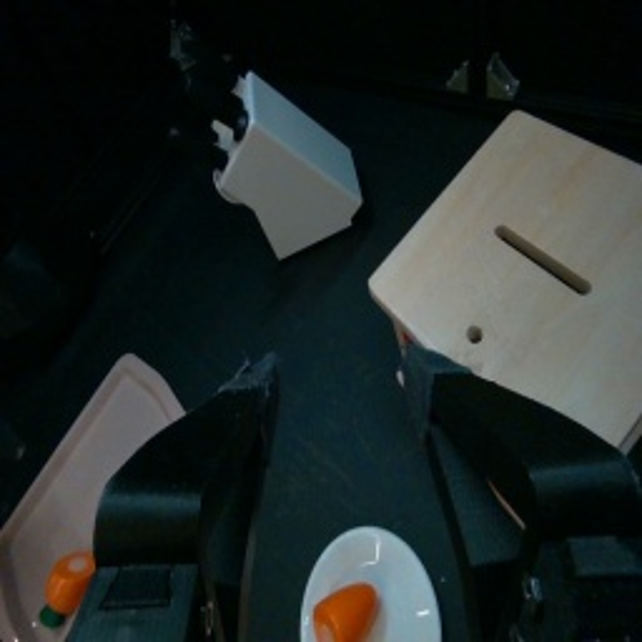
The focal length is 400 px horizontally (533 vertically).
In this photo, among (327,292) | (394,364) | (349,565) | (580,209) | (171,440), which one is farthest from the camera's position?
(327,292)

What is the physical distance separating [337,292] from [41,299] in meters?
0.40

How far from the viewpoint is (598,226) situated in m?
0.22

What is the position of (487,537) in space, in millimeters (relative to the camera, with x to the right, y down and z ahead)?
(44, 43, 104)

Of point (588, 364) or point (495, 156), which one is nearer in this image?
point (588, 364)

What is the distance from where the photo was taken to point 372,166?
0.46m

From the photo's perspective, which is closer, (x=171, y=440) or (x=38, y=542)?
(x=171, y=440)

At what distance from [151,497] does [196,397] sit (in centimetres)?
37.1

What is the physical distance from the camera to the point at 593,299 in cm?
20.4

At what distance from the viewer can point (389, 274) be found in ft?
0.84

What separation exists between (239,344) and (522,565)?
14.92 inches

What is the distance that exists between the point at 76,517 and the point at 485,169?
468mm

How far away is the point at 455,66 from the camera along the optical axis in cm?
42.8

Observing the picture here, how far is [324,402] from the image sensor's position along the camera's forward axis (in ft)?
1.17

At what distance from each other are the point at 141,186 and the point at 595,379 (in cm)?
66.1

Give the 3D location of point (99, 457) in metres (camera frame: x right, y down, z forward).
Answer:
(-0.253, 0.116, 0.447)

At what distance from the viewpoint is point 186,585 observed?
0.07 m

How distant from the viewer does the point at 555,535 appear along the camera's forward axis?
0.07 metres

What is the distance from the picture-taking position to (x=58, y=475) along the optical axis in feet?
1.51

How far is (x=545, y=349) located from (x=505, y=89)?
0.28m

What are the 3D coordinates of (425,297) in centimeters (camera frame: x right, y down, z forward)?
(6.4, -1.2, 24.0)

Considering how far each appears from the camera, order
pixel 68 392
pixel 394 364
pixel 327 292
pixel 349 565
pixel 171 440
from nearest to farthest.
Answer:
pixel 171 440, pixel 349 565, pixel 394 364, pixel 327 292, pixel 68 392

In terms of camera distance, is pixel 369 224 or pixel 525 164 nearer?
pixel 525 164
